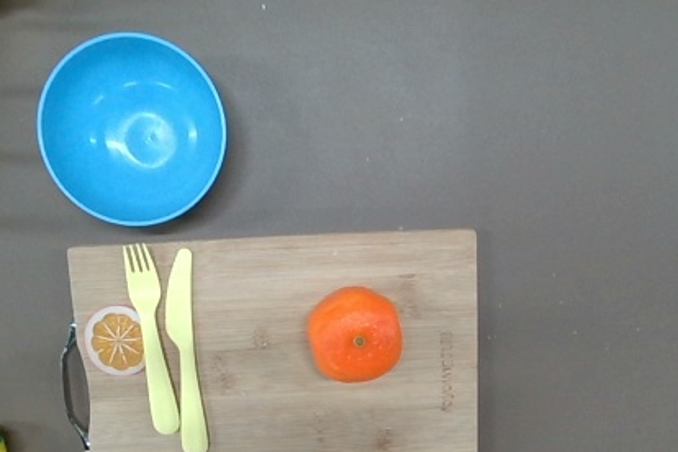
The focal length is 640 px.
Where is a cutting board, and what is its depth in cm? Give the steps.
Position in the image: (302, 442)
Opposite edges: (89, 383), (476, 367)
Apparent size = √((476 - 89)² + (383 - 367)²) = 387 px
True size ≈ 32.3 cm
Distance from the camera = focal length · true size / apparent size = 640 · 32.3 / 387 = 53.4 cm
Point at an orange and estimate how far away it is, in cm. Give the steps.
Position in the image: (352, 328)
Opposite edges: (340, 288), (370, 378)
Apparent size = √((370 - 340)² + (378 - 288)²) = 95 px
True size ≈ 7.2 cm
Distance from the camera = focal length · true size / apparent size = 640 · 7.2 / 95 = 48.5 cm
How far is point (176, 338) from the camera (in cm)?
51.7
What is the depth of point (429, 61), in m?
0.51
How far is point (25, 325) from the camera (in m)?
0.53
